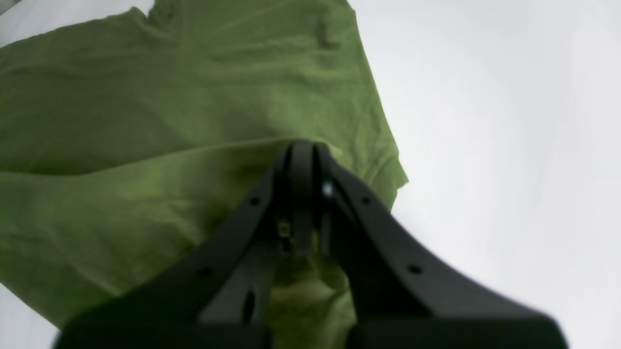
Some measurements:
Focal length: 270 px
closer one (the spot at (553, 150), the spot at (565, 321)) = the spot at (565, 321)
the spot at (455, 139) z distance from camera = 7 inches
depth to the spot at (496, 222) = 7 inches
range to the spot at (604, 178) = 6 inches
